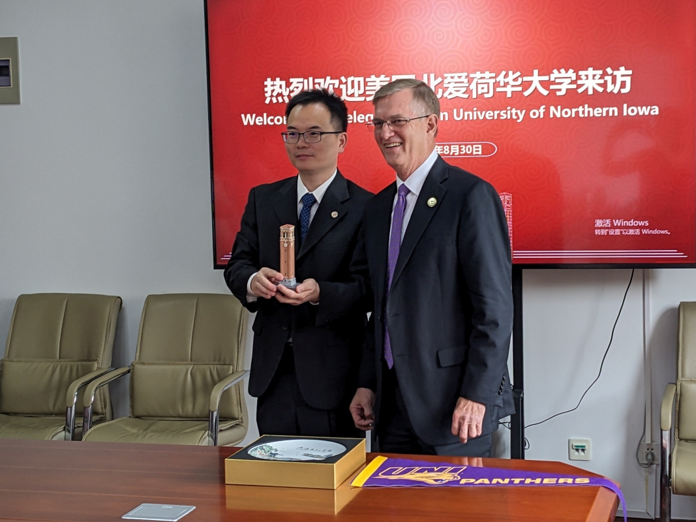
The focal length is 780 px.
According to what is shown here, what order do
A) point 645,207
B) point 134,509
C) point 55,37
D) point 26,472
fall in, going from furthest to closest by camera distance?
point 55,37, point 645,207, point 26,472, point 134,509

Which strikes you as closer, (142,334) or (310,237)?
(310,237)

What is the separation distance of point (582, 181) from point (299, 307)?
146 cm

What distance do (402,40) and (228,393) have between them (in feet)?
5.69

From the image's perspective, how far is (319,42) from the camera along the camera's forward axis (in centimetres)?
342

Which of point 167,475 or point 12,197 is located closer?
point 167,475

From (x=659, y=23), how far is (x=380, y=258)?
1745 millimetres

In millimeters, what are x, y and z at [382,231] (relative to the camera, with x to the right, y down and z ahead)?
(101, -87, 2286)

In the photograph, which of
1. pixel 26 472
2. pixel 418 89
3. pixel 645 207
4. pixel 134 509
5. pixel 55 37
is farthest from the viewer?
pixel 55 37

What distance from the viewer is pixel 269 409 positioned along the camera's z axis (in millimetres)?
2496

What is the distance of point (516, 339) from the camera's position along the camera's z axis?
330 centimetres

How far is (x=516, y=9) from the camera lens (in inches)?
128

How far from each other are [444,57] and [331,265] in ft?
4.26

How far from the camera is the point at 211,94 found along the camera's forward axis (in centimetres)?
351

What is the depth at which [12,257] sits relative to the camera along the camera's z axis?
4017 mm

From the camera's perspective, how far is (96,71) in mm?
3850

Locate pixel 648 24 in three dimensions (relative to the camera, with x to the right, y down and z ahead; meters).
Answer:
(1.22, -0.96, 3.15)

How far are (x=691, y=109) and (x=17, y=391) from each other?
3.29m

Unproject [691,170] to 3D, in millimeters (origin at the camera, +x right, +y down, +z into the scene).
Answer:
(1401, -368, 3160)

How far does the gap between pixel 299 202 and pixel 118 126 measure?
1.61 metres

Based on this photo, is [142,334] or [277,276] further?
[142,334]

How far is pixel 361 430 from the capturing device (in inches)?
98.2

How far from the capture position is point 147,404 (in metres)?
3.63
